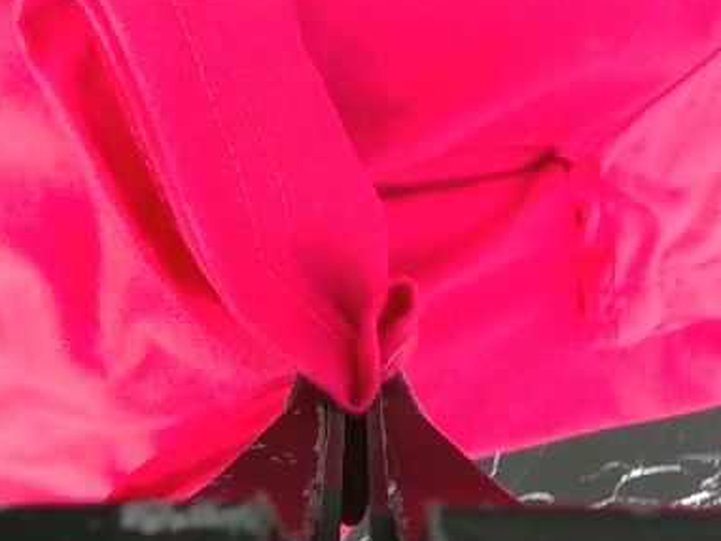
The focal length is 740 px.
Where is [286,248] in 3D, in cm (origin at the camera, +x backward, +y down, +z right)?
(-12.8, -0.4, -1.3)

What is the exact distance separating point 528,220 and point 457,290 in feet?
0.098

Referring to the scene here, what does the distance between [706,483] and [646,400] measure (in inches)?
3.23

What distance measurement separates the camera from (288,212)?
0.427 ft

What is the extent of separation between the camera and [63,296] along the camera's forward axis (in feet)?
0.558

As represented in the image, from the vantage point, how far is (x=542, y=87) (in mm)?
191

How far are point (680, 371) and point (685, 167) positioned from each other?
82 mm

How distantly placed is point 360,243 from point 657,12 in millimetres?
111

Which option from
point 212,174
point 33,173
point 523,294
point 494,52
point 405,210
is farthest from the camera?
point 523,294

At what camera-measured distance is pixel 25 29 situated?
0.436 feet

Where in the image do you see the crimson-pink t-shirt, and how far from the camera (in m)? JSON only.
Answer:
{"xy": [226, 131], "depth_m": 0.126}

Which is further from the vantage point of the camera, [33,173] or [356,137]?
[356,137]

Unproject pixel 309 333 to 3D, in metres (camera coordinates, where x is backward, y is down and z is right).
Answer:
(-0.122, 0.010, -0.008)

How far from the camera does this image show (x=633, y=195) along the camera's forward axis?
0.705ft

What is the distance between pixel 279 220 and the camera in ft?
0.422

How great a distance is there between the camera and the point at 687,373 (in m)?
0.260

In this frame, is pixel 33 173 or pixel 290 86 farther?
pixel 33 173

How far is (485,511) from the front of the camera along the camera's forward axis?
0.034m
